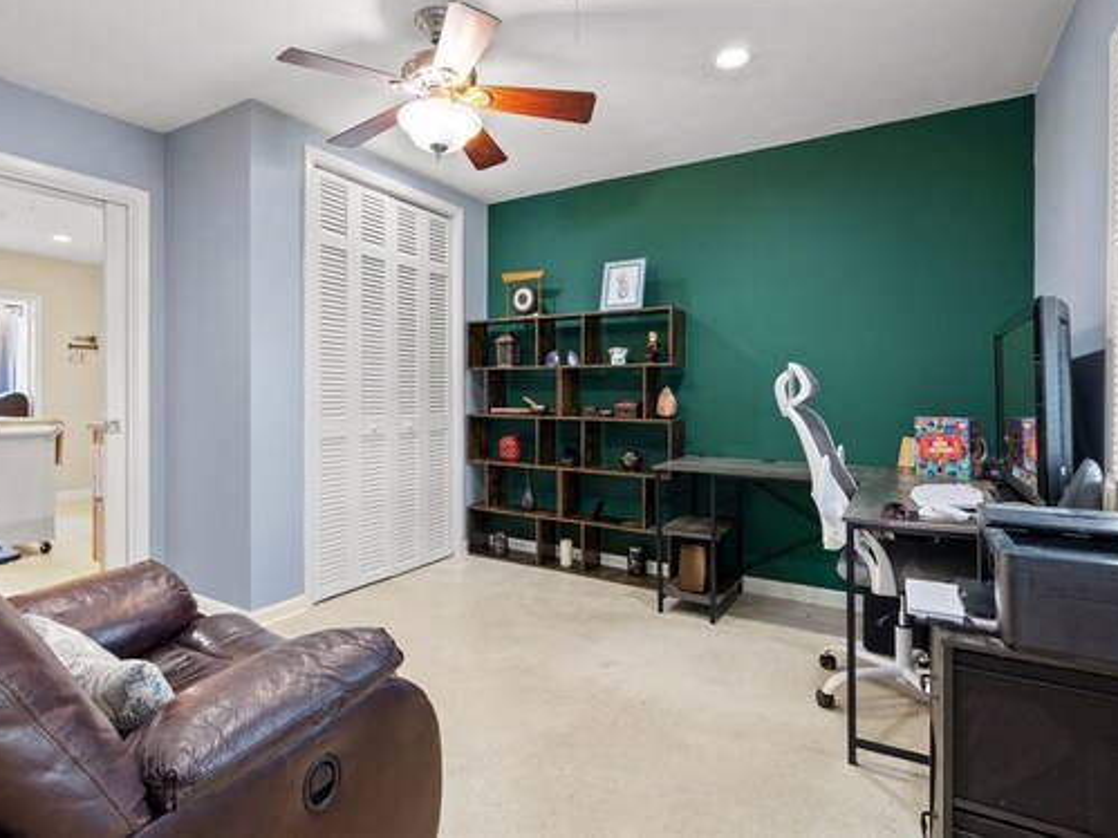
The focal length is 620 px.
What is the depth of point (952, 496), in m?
2.176
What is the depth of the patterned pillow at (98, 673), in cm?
112.1
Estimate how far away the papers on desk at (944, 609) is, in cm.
126.0
